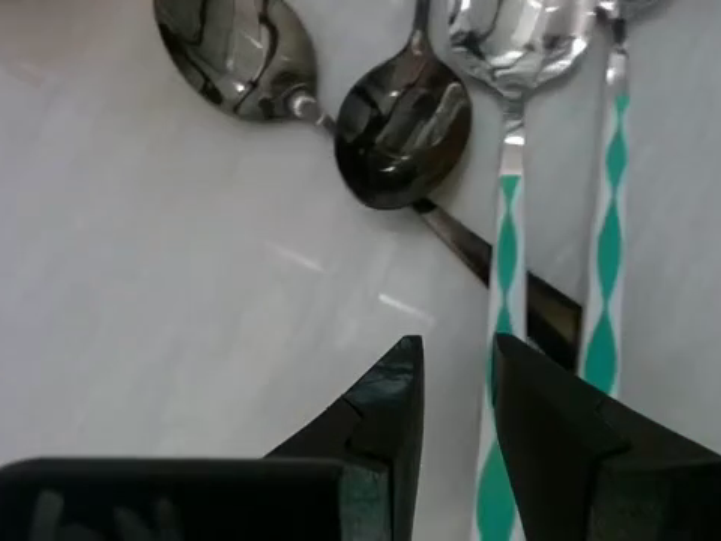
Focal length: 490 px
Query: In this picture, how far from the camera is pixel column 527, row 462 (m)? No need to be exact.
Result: 0.08m.
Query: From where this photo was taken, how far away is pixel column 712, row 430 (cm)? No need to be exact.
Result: 12cm.
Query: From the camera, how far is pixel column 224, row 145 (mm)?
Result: 164mm.
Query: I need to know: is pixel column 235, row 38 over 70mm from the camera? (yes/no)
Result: Yes.
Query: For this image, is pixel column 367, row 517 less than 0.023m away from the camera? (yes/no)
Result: No.
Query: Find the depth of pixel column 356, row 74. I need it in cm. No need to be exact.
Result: 16cm.
